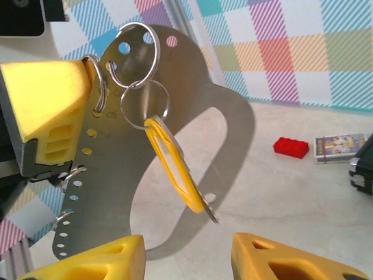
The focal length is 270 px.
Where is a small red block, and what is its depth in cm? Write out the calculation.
Location: (290, 147)
Opposite edges: (274, 143), (308, 151)
Span in the image = sqrt((308 - 274)^2 + (151 - 143)^2) = 35 px
Physical span: about 6.8 cm
Distance from the camera = focal length * physical span / span in the image = 270 * 6.8 / 35 = 52.5 cm
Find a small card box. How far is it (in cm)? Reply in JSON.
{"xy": [340, 145], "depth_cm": 49.5}
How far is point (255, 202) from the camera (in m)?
0.499
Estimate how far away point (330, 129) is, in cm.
57.1
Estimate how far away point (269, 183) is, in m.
0.521
